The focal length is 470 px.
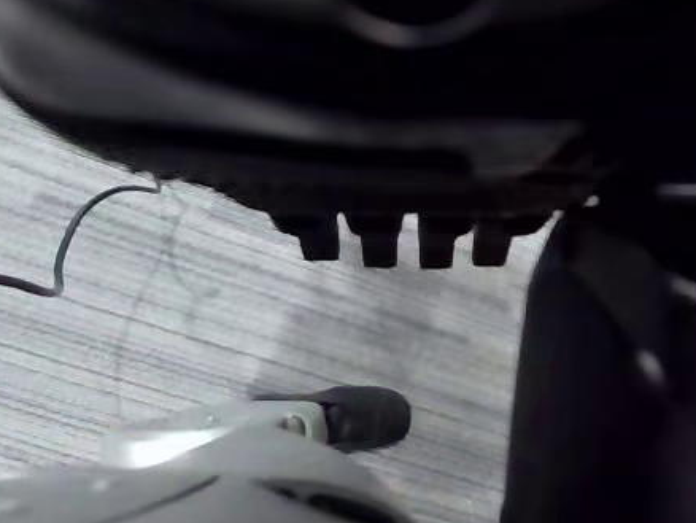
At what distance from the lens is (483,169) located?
0.192 ft

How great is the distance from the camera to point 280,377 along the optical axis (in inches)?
24.32

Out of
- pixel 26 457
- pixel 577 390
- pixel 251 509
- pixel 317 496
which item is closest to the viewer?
pixel 577 390

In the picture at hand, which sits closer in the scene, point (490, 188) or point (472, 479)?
point (490, 188)

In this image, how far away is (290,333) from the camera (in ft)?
2.051

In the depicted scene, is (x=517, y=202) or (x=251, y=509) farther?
(x=251, y=509)

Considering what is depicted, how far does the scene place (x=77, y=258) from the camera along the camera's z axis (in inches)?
24.51

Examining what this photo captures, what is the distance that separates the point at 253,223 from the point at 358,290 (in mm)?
162

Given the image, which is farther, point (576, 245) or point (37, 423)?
point (37, 423)

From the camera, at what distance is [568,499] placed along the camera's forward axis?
0.216 feet

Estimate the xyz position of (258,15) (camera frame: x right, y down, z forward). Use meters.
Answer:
(-0.008, -0.022, 0.044)

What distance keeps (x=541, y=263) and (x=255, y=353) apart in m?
0.569

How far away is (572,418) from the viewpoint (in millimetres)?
65

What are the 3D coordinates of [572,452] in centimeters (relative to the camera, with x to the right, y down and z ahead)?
(3.2, 2.8, 6.5)

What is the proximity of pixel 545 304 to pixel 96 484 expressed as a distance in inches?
3.98

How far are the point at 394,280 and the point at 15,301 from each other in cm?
45.6

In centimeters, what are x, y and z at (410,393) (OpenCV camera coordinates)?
(8.4, 17.9, 62.8)

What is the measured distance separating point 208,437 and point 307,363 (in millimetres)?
400

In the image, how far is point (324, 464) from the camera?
0.677ft

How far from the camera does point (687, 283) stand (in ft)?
0.172

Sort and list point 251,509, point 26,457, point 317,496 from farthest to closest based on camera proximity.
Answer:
point 26,457 > point 317,496 > point 251,509

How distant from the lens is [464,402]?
0.634m

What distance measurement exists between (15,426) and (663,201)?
2.342ft
